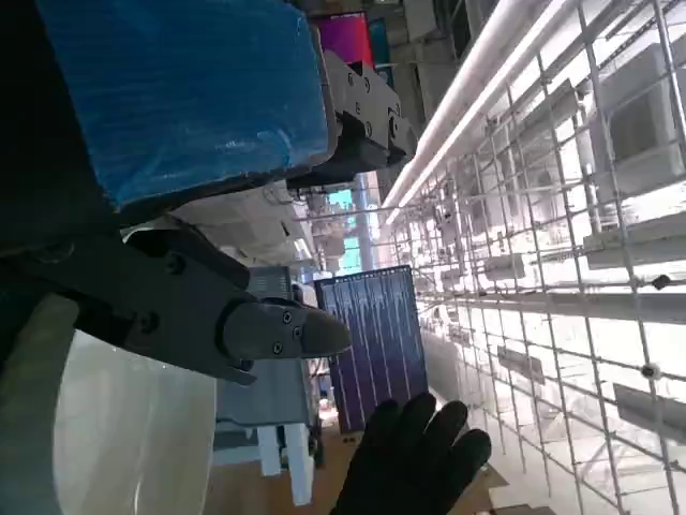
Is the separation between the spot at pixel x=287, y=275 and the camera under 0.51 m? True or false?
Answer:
false
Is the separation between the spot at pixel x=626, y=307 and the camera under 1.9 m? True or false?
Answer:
false
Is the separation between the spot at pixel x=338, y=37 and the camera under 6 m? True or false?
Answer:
true
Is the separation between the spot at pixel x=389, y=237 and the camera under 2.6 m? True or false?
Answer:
false
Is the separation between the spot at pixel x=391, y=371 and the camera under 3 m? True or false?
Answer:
true
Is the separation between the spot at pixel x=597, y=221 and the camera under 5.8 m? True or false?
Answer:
true
